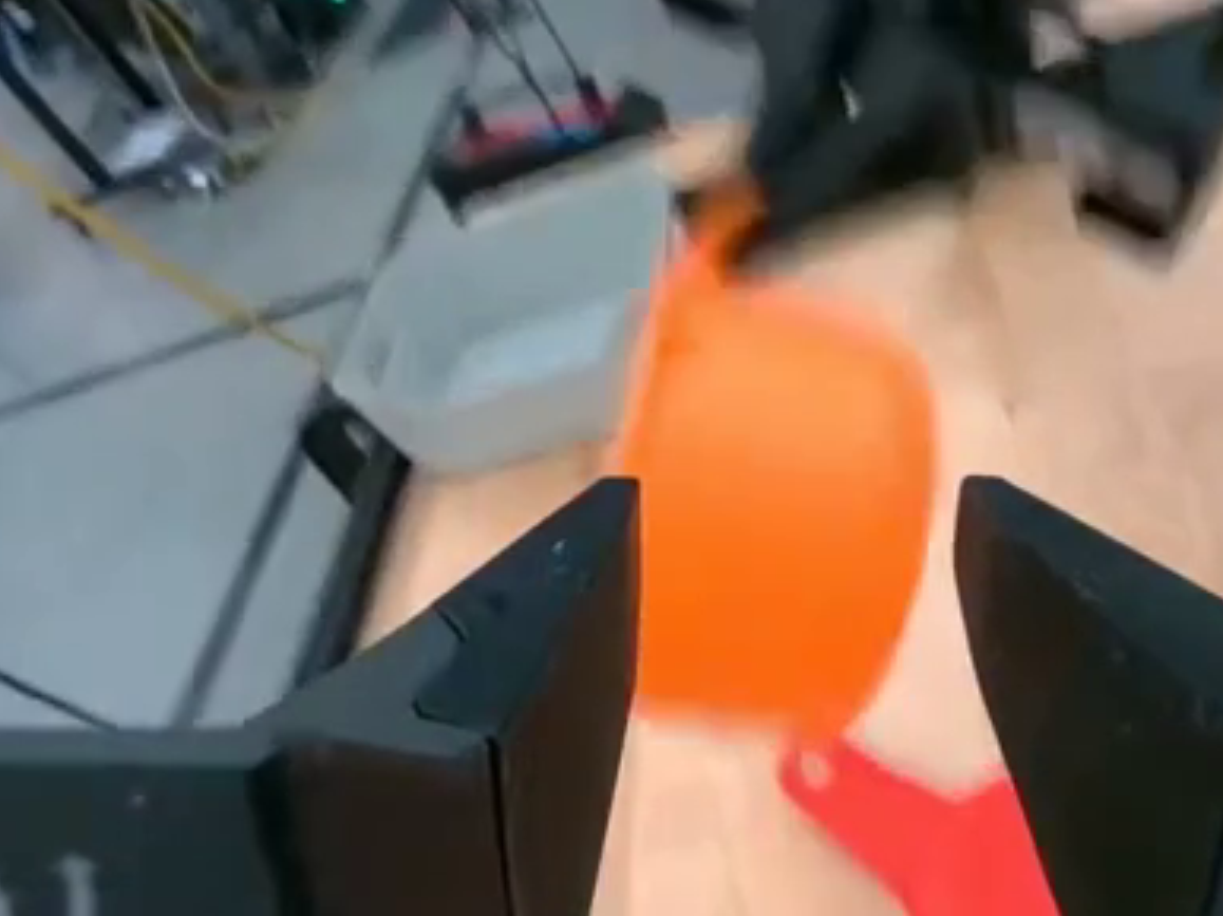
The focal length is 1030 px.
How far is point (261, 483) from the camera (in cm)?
225.0
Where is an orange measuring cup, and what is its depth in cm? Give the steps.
Position in the image: (774, 442)
Endpoints: (734, 716), (804, 297)
Size in pixels = √((804 - 734)² + (716 - 297)²) = 425 px
Actual size ≈ 7.8 cm
Depth = focal length × actual size / size in pixels = 1030 × 7.8 / 425 = 18.9 cm
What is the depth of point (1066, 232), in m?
0.528
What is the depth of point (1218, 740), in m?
0.061
